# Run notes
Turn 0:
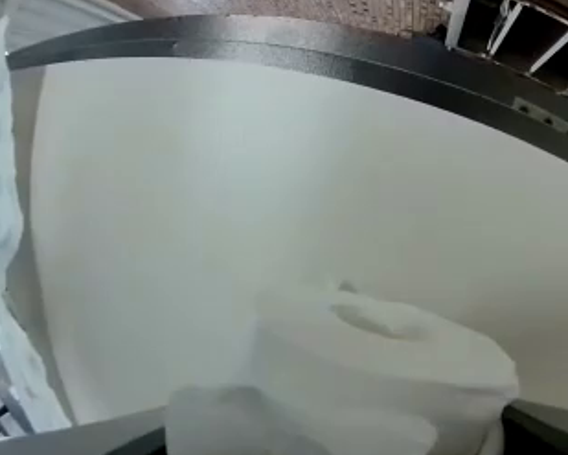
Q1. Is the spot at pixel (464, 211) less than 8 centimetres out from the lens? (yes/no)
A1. No.

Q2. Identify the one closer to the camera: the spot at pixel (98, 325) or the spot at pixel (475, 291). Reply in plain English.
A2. In the comparison between the spot at pixel (98, 325) and the spot at pixel (475, 291), the closer to the camera is the spot at pixel (475, 291).

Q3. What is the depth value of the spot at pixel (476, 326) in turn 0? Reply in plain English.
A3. Measured from the camera, the spot at pixel (476, 326) in turn 0 is 12.0 centimetres away.

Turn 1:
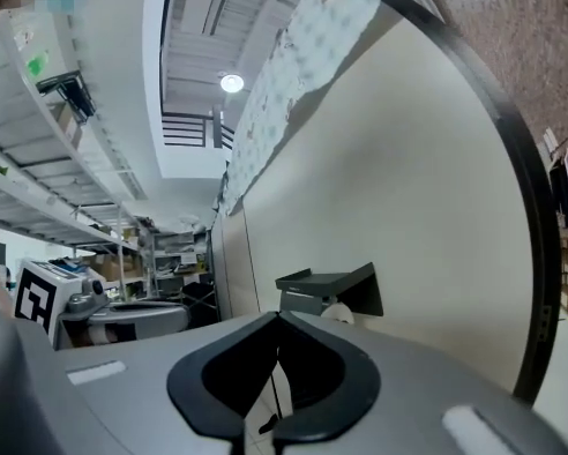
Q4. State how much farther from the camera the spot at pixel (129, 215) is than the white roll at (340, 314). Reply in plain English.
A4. The depth of the spot at pixel (129, 215) minus the depth of the white roll at (340, 314) comes out to 161.2 centimetres.

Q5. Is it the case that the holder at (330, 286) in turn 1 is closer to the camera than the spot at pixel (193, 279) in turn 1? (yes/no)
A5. Yes.

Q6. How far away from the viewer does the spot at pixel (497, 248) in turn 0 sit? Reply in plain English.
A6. Looking through the camera, the spot at pixel (497, 248) in turn 0 is about 11.3 centimetres away.

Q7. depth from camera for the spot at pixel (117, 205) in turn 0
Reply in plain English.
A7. The spot at pixel (117, 205) in turn 0 appears at a camera distance of 22.1 centimetres.

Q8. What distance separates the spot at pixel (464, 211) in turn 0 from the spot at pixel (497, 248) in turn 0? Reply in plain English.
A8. The real-world distance between the spot at pixel (464, 211) in turn 0 and the spot at pixel (497, 248) in turn 0 is approximately 2.6 centimetres.

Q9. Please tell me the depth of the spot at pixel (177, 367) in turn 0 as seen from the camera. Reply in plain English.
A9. The spot at pixel (177, 367) in turn 0 is at a depth of 22.1 centimetres.

